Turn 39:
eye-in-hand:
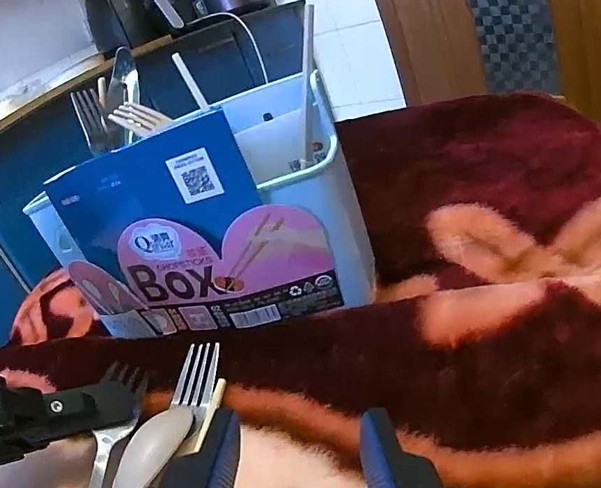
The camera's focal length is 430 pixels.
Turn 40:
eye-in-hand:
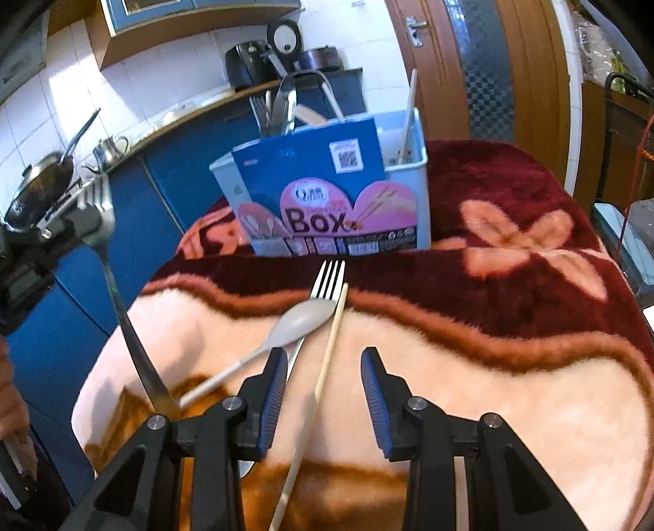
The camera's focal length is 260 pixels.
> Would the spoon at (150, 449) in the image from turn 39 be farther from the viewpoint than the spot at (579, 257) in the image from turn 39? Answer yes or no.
No
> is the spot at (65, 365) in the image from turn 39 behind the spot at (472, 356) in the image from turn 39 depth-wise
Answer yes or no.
Yes
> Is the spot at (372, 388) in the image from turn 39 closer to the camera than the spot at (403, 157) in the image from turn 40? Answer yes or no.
Yes
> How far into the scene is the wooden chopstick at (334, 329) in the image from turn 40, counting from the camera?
173 mm
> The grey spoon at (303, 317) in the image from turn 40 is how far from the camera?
179 mm
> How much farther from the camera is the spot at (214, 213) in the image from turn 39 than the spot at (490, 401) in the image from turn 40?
86 mm
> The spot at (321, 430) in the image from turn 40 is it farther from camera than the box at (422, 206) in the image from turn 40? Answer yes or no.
No
